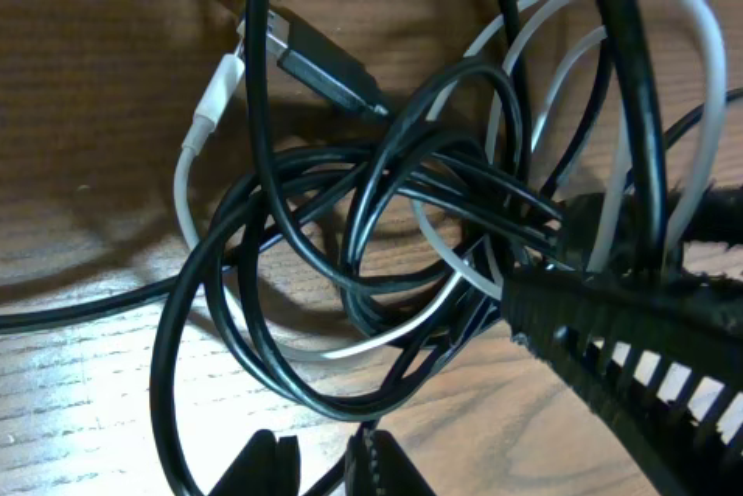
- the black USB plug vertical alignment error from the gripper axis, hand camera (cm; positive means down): -6.6
